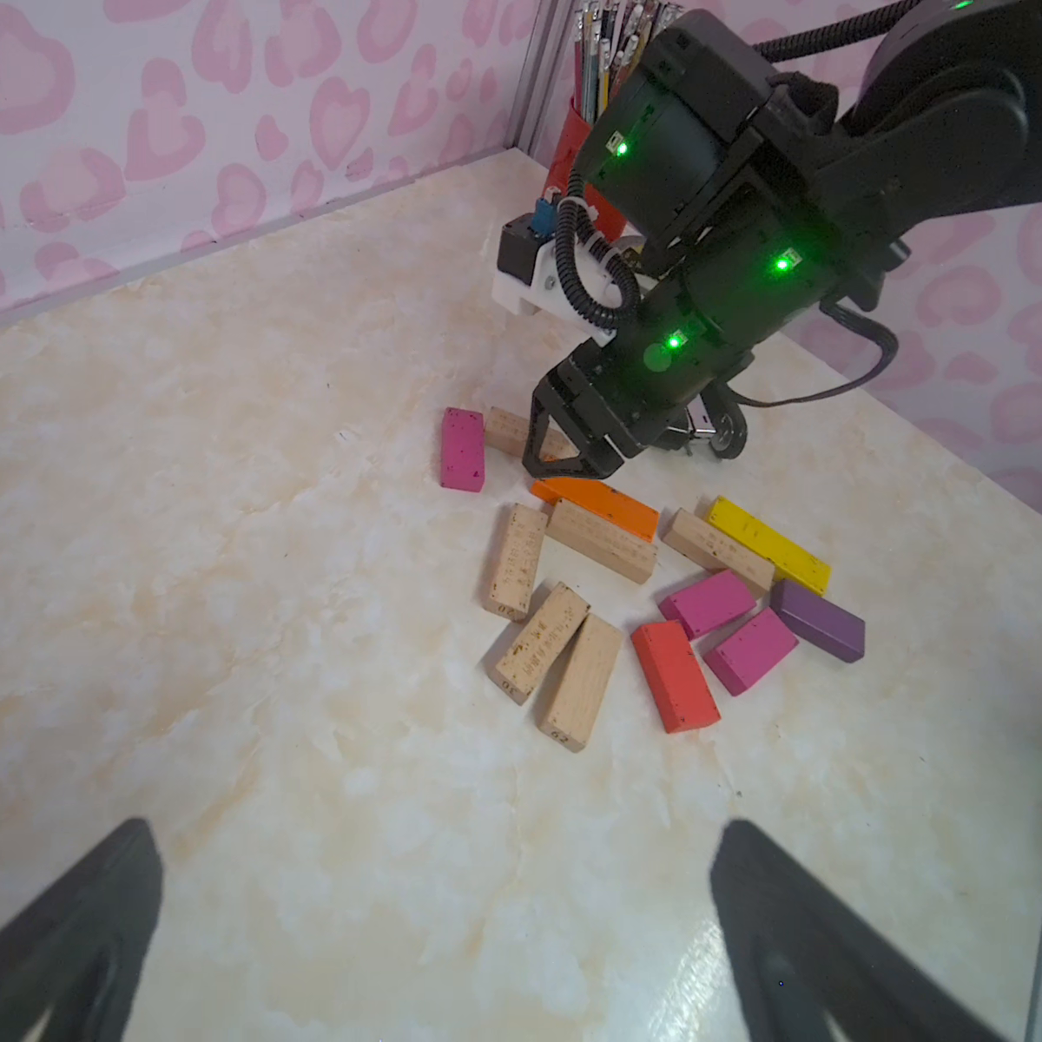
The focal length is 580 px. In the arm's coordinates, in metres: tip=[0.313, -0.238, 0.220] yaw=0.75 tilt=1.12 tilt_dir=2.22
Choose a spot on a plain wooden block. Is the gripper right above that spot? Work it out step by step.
Plain wooden block: pixel (571, 714)
Going straight down, the gripper lands at: (345, 933)
Error right in the picture: about 0.116 m
Error up in the picture: about 0.095 m
Picture right, in the arm's axes = (cos(yaw), sin(yaw)) = (cos(0.75), sin(0.75)) = (0.732, 0.682)
Picture up, in the arm's axes = (-sin(yaw), cos(yaw)) = (-0.682, 0.732)
Move = error right * picture right + error up * picture up = 0.116 * (0.732, 0.682) + 0.095 * (-0.682, 0.732) = (0.020, 0.149) m
New position = tip + move = (0.313, -0.238) + (0.020, 0.149) = (0.333, -0.089) m
Distance to move = sqrt(0.020^2 + 0.149^2) = 0.150 m
Lined up (within 0.02 m)? 0.150 >= 0.02, so no
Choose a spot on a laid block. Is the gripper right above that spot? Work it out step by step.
Laid block: pixel (814, 620)
Going straight down, the gripper lands at: (345, 933)
Error right in the picture: about 0.297 m
Error up in the picture: about 0.163 m
Picture right, in the arm's axes = (cos(yaw), sin(yaw)) = (cos(0.75), sin(0.75)) = (0.732, 0.682)
Picture up, in the arm's axes = (-sin(yaw), cos(yaw)) = (-0.682, 0.732)
Move = error right * picture right + error up * picture up = 0.297 * (0.732, 0.682) + 0.163 * (-0.682, 0.732) = (0.106, 0.322) m
New position = tip + move = (0.313, -0.238) + (0.106, 0.322) = (0.419, 0.084) m
Distance to move = sqrt(0.106^2 + 0.322^2) = 0.339 m
Lined up (within 0.02 m)? 0.339 >= 0.02, so no
